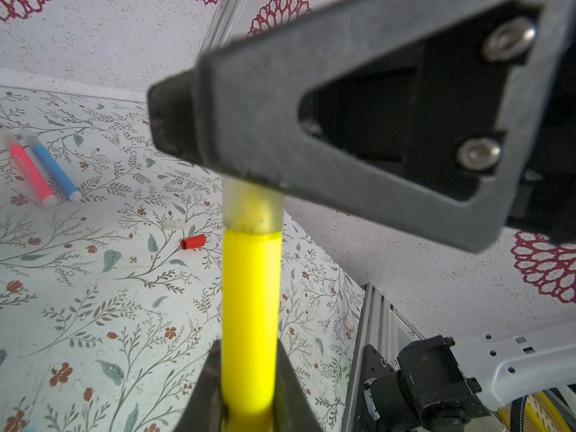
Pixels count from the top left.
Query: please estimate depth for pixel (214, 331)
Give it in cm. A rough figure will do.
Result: 31 cm.
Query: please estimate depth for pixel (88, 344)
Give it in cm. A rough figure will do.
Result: 21 cm.
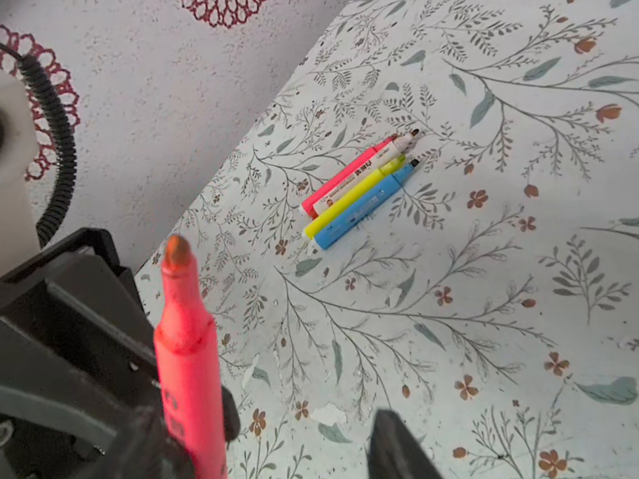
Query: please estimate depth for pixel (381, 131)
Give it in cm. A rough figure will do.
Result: 50 cm.
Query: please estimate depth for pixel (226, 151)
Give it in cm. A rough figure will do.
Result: 77 cm.
